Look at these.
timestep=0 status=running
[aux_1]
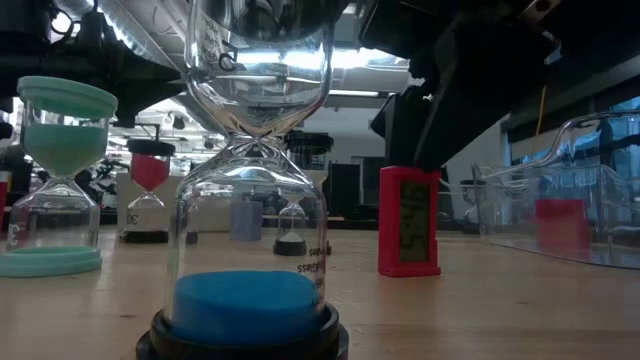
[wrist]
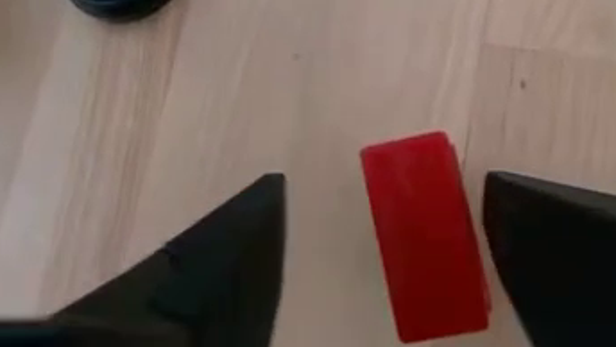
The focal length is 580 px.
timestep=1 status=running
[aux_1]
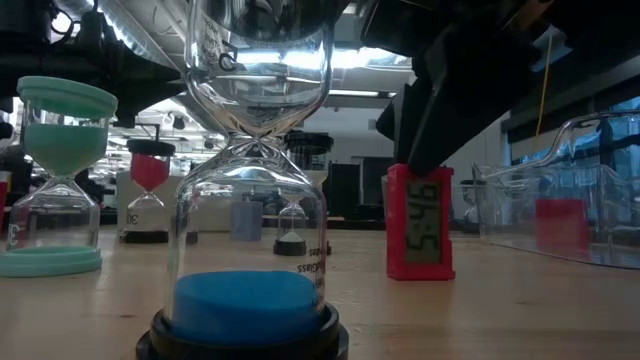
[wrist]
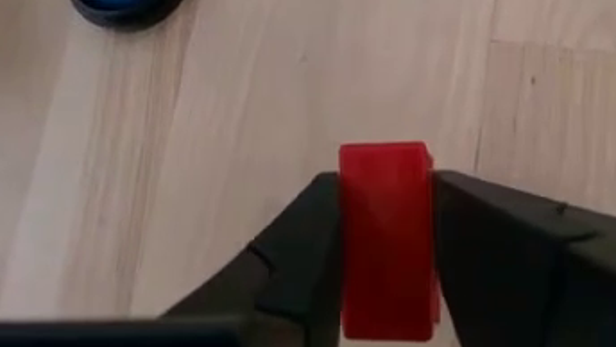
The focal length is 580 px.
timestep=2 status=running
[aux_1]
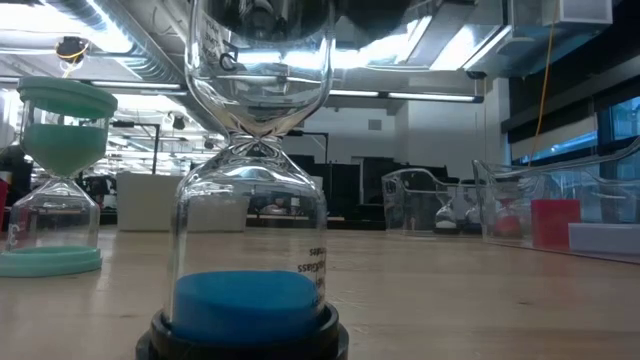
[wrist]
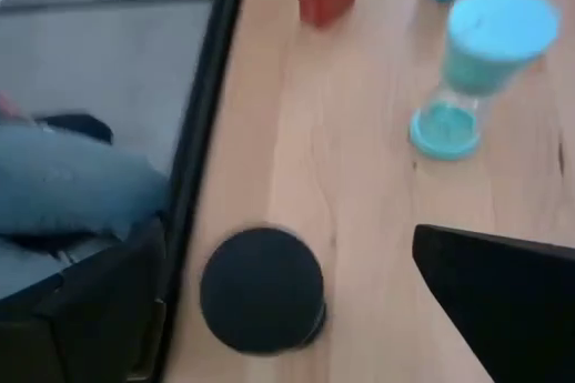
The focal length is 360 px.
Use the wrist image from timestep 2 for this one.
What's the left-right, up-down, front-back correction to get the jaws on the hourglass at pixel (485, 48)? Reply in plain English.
That's 8.8 cm right, 5.5 cm up and 7.0 cm forward.
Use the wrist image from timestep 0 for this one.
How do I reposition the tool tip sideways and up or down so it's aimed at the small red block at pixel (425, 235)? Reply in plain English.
Correction is 0.5 cm right and 0.2 cm down.
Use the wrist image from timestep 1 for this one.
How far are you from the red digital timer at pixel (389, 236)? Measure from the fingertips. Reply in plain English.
It's 1.1 cm.
